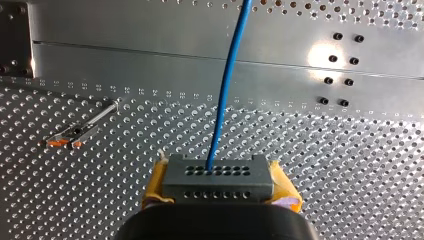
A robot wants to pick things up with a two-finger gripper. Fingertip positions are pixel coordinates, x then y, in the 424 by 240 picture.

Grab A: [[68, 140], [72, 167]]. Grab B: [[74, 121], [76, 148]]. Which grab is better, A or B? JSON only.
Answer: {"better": "B", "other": "finger_hits_object"}

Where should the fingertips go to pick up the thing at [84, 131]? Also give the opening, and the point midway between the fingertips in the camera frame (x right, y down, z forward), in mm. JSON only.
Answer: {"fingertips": [[72, 121], [74, 149]], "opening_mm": 31, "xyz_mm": [-144, 7, 312]}

